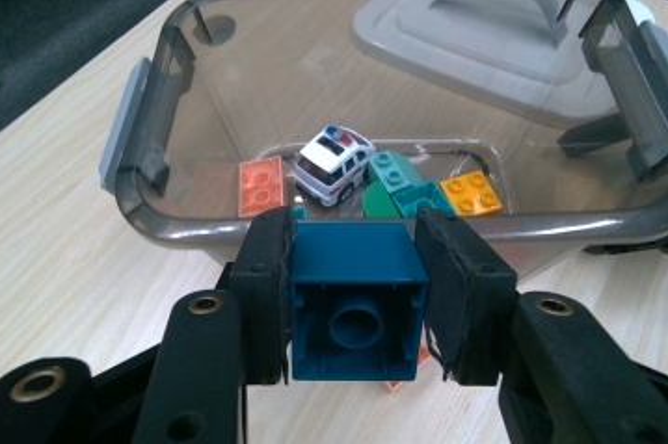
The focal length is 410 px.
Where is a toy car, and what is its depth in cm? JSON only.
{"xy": [332, 160], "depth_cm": 27.3}
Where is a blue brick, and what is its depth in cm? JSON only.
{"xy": [360, 281], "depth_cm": 9.1}
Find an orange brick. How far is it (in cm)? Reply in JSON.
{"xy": [469, 192], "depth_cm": 27.4}
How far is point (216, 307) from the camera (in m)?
0.072
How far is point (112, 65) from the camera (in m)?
0.409
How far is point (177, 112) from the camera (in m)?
0.222
